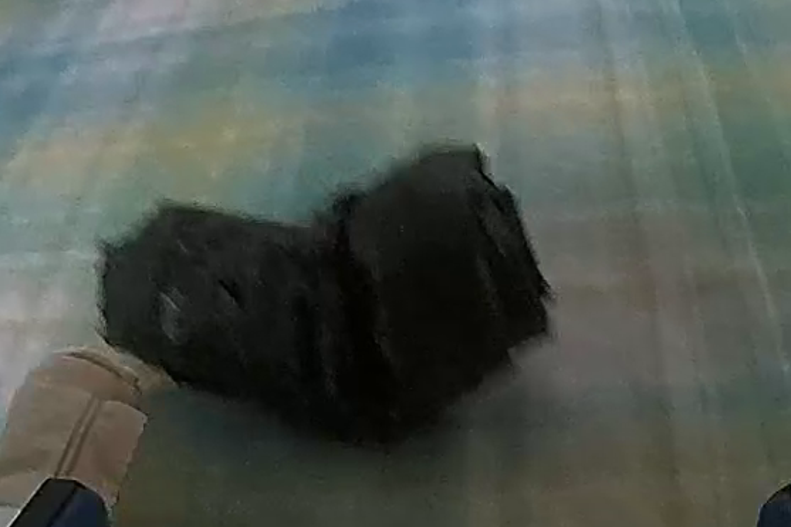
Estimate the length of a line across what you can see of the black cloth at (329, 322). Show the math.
Physical size ≈ 4.4 cm
Edges: (308, 223), (355, 439)
Apparent size = √((355 − 308)² + (439 − 223)²) = 221 px
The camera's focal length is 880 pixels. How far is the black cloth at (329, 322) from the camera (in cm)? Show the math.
Distance from the camera = focal length × physical size / apparent size = 880 × 4.4 / 221 = 17.5 cm
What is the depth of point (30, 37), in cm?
35.2
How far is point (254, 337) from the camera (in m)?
0.174
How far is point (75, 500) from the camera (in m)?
0.101
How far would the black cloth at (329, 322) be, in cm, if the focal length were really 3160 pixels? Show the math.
Distance from the camera = focal length × physical size / apparent size = 3160 × 4.4 / 221 = 62.9 cm
